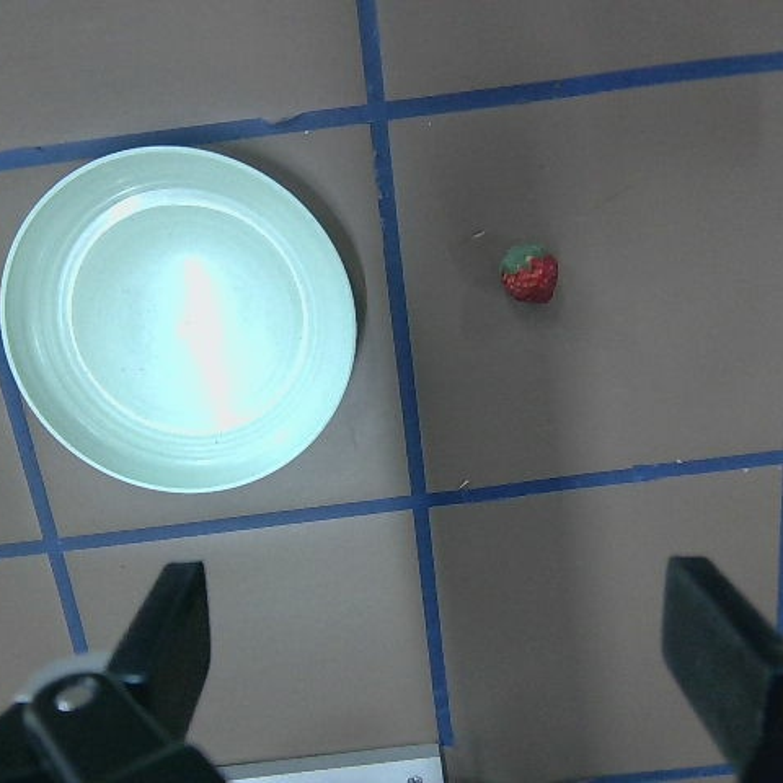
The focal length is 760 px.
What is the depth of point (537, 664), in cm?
52.8
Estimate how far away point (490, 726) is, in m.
0.543
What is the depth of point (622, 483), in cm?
48.8
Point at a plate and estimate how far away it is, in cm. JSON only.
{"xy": [180, 314], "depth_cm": 44.3}
